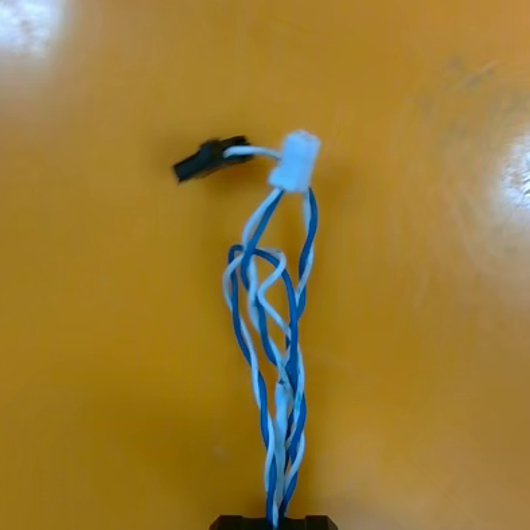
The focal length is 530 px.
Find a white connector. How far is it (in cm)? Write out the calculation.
Position in the image: (296, 162)
Opposite edges: (285, 189), (308, 133)
Size in pixels = sqrt((308 - 285)^2 + (189 - 133)^2) = 61 px
True size ≈ 1.1 cm
Depth = focal length * true size / size in pixels = 530 * 1.1 / 61 = 9.6 cm
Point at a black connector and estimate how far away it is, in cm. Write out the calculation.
Position in the image: (211, 156)
Opposite edges: (174, 169), (247, 143)
Size in pixels = sqrt((247 - 174)^2 + (169 - 143)^2) = 77 px
True size ≈ 1.4 cm
Depth = focal length * true size / size in pixels = 530 * 1.4 / 77 = 9.6 cm
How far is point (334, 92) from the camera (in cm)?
9.7
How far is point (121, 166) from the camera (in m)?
0.098
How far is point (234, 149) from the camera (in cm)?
9.7
